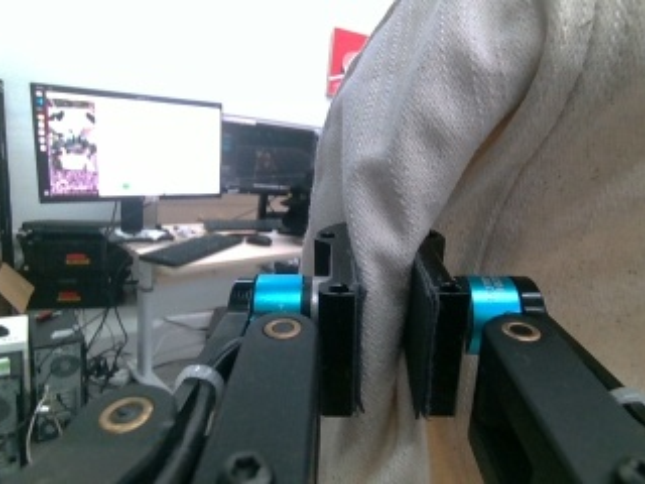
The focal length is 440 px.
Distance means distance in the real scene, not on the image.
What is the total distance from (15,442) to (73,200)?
726 millimetres

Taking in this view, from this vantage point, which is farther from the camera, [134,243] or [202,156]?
[202,156]

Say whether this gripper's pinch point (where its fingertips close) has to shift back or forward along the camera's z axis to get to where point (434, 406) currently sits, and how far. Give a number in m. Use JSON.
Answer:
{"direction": "back", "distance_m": 0.029}

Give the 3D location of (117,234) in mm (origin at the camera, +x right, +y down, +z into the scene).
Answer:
(-729, -26, 1574)

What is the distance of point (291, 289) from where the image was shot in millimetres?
87

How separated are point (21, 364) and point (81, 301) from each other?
1.34m

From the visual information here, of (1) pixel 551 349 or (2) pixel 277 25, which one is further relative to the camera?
(2) pixel 277 25

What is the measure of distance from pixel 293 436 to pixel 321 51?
10.698 ft

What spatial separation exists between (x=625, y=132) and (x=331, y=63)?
10.554 ft

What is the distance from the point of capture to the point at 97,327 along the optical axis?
91.12 inches

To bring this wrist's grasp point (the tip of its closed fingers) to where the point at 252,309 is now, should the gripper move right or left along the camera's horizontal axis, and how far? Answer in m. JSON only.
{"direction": "left", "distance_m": 0.026}

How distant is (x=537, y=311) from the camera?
3.10 inches

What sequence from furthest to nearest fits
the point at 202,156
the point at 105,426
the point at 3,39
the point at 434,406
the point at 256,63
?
the point at 256,63, the point at 3,39, the point at 202,156, the point at 434,406, the point at 105,426

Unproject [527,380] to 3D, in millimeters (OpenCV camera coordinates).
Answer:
(29, 19, 61)

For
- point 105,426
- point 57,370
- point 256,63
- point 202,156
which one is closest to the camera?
point 105,426

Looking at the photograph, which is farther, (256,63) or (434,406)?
(256,63)

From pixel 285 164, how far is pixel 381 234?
1930mm

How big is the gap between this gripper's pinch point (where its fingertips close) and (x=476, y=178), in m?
0.04

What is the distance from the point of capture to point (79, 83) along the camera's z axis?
2463 millimetres

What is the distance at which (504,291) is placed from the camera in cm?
8.1

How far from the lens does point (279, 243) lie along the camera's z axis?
1.75 meters

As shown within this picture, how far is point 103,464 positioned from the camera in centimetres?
5.0

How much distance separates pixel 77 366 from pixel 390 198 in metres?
1.64

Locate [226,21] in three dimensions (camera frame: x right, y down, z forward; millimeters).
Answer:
(-593, -1372, 2719)

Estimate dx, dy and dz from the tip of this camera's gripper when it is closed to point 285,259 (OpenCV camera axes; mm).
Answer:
(-147, 55, 1488)

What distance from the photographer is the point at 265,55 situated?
2864mm

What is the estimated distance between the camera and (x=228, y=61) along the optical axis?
277.3cm
